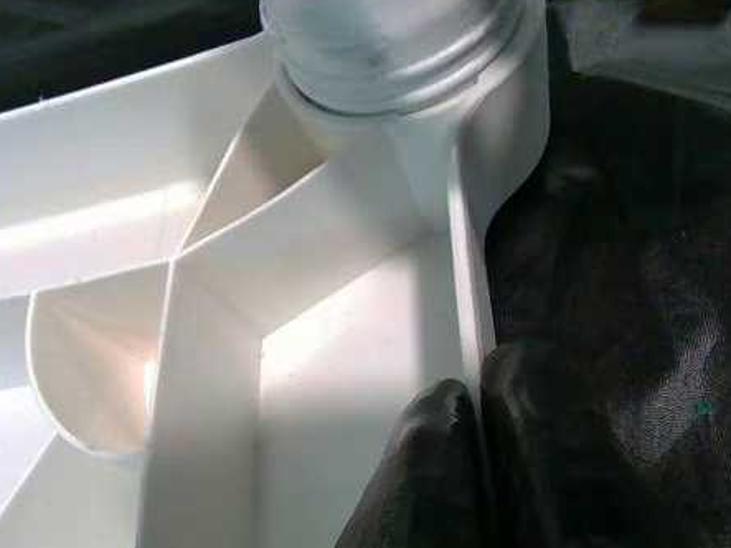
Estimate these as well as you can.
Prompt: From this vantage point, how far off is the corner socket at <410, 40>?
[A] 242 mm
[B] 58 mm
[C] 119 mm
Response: [C] 119 mm

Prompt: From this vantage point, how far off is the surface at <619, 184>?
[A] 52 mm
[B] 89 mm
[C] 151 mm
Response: [C] 151 mm

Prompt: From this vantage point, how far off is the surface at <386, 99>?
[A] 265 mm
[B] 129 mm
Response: [B] 129 mm

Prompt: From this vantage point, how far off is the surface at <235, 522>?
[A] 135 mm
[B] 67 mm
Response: [A] 135 mm

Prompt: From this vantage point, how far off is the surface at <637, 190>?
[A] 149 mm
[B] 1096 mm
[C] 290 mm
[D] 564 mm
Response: [A] 149 mm

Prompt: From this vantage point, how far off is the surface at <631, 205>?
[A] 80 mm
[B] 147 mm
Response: [B] 147 mm

